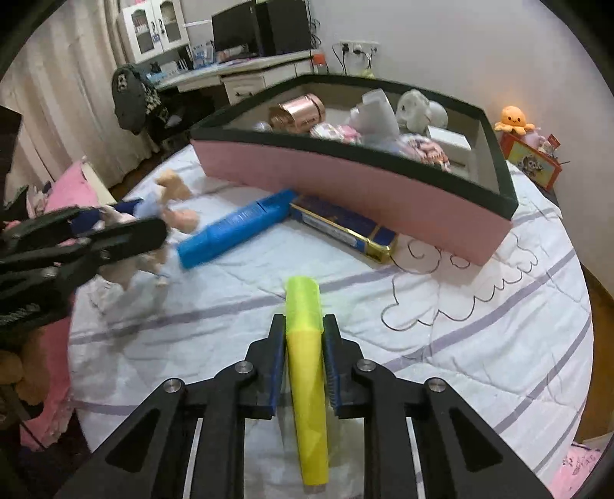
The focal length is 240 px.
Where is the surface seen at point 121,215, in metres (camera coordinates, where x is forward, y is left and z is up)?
(0.099, 0.098, 0.026)

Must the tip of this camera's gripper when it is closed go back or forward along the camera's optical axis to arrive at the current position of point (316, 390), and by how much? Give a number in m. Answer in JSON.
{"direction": "back", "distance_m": 0.039}

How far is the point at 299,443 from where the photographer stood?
0.270 feet

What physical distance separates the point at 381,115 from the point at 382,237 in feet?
0.443

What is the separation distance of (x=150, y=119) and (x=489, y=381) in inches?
78.62

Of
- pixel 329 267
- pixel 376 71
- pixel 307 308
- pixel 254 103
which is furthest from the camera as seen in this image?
pixel 376 71

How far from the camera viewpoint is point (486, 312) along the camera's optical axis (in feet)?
0.380

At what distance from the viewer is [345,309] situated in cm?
13.2

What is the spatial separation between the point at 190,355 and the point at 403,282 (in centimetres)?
13.7

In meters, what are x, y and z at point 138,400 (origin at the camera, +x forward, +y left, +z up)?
(0.103, 0.103, -0.087)

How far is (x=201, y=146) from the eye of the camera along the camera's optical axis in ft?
0.645

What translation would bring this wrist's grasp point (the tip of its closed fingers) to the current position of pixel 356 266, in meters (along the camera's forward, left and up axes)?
(0.019, -0.033, 0.034)

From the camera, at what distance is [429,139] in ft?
0.610

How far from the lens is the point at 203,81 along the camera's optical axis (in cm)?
99.1

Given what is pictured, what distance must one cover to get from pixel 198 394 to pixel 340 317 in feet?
0.283

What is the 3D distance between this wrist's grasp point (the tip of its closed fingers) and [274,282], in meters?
0.035

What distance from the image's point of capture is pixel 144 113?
43.84 inches

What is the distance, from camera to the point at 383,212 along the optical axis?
15.5 centimetres

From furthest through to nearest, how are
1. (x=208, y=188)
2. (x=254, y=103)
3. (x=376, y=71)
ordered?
(x=376, y=71) > (x=254, y=103) > (x=208, y=188)

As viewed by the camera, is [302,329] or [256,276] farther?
[256,276]

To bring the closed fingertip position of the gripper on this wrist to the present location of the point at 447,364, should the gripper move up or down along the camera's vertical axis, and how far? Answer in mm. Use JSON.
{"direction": "down", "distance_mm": 19}

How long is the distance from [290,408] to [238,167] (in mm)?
191

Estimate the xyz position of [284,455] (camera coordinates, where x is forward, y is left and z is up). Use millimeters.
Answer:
(88, 9, -94)

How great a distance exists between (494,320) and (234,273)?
0.175m

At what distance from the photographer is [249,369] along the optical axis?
75 mm

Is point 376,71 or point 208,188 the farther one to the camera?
point 376,71

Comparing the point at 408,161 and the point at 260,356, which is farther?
the point at 408,161
